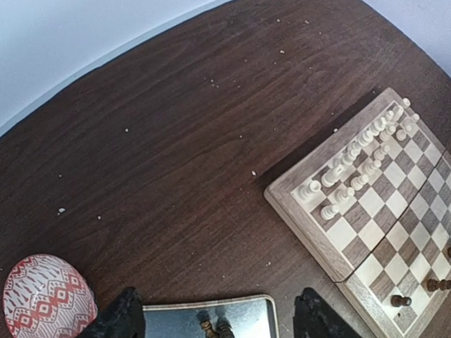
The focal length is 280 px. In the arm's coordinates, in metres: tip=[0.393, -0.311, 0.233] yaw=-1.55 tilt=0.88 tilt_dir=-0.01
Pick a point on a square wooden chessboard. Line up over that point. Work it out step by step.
Square wooden chessboard: pixel (390, 235)
Going straight down, the gripper lands at: (210, 291)
Gap right in the image ~ 0.224 m
Gap up in the image ~ 0.052 m
Image right, in the arm's axes = (cos(yaw), sin(yaw)) = (cos(-1.55), sin(-1.55)) = (0.021, -1.000)
Image up, in the arm's axes = (-sin(yaw), cos(yaw)) = (1.000, 0.021)
Move = gap right * image right + gap up * image up = 0.224 * (0.021, -1.000) + 0.052 * (1.000, 0.021) = (0.057, -0.223) m
Target = tip + move = (0.393, -0.311) + (0.057, -0.223) = (0.450, -0.534) m
Length of the move = sqrt(0.057**2 + (-0.223)**2) = 0.230 m
Already lined up (within 0.02 m)? 0.230 >= 0.02, so no
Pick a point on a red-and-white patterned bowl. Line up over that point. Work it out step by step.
Red-and-white patterned bowl: pixel (48, 299)
Going straight down, the gripper lands at: (210, 291)
Gap right in the image ~ -0.192 m
Gap up in the image ~ -0.029 m
Image right, in the arm's axes = (cos(yaw), sin(yaw)) = (cos(-1.55), sin(-1.55)) = (0.021, -1.000)
Image up, in the arm's axes = (-sin(yaw), cos(yaw)) = (1.000, 0.021)
Move = gap right * image right + gap up * image up = -0.192 * (0.021, -1.000) + (-0.029) * (1.000, 0.021) = (-0.033, 0.191) m
Target = tip + move = (0.393, -0.311) + (-0.033, 0.191) = (0.360, -0.120) m
Length of the move = sqrt((-0.033)**2 + 0.191**2) = 0.194 m
Already lined up (within 0.02 m)? 0.194 >= 0.02, so no
